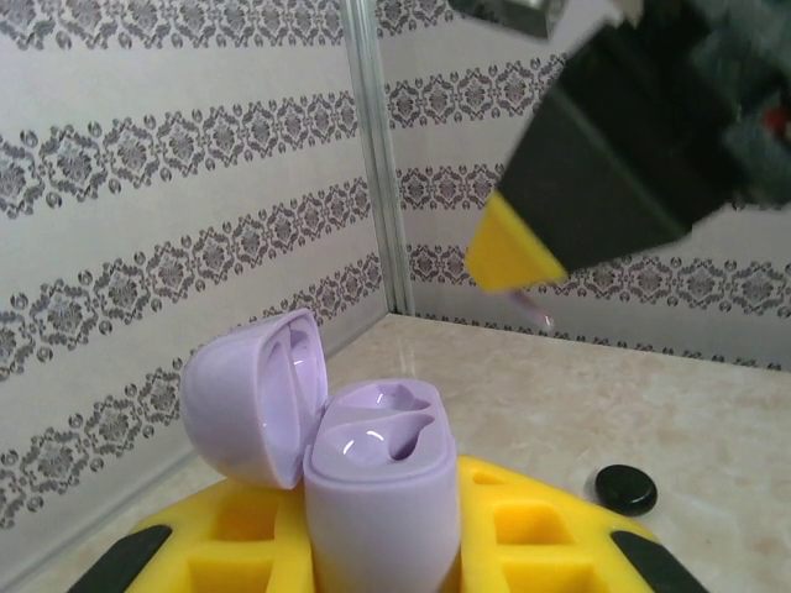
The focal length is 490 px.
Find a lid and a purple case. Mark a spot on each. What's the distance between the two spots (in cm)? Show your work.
Lid: pixel (253, 386), depth ≈ 6.1 cm
Purple case: pixel (372, 450), depth ≈ 6.9 cm
Gap across the image ≈ 1.8 cm
Depth gap = 6.9 - 6.1 = 0.8 cm
Straight-line distance = sqrt(gap across the image^2 + depth gap^2) = sqrt(1.8^2 + 0.8^2) = 2.0 cm
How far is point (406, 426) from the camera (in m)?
0.074
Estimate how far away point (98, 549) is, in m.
0.455
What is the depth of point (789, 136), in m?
0.112
